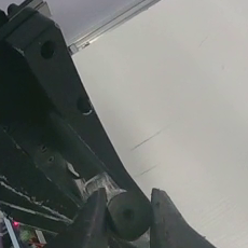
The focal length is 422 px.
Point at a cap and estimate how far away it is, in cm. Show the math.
Location: (131, 218)
Opposite edges: (128, 191), (131, 240)
Size in pixels = √((131 − 128)² + (240 − 191)²) = 49 px
Actual size ≈ 1.6 cm
Distance from the camera = focal length × actual size ÷ size in pixels = 422 × 1.6 ÷ 49 = 13.8 cm
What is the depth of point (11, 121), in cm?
20.0
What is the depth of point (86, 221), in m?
0.11
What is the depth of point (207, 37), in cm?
63.6
